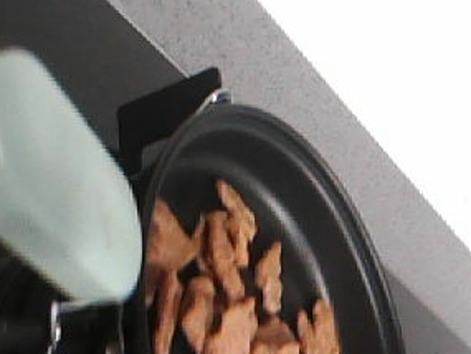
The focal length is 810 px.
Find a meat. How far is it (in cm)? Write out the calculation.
Location: (268, 267)
Edge pixels: (268, 248), (268, 311)
Span in pixels = 311 − 248 = 63 px
True span ≈ 2.3 cm
Depth = focal length × true span ÷ span in pixels = 810 × 2.3 ÷ 63 = 29.6 cm
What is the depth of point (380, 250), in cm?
55.8
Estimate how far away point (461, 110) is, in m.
0.550
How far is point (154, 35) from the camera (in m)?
0.393
